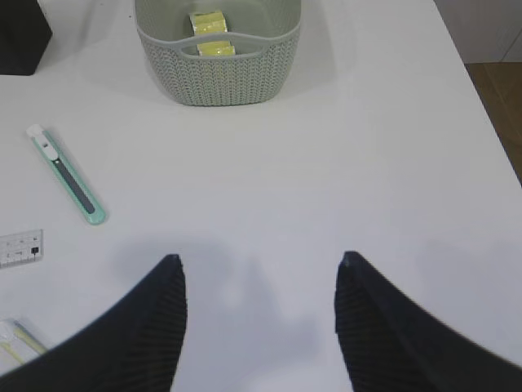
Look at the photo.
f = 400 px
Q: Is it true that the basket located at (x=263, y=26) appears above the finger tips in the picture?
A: Yes.
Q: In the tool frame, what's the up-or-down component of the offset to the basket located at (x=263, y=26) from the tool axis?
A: Estimate: 1.6 inches up.
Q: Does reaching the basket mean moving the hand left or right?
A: Should be right.
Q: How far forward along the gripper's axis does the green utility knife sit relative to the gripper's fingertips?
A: Still 9.6 inches.
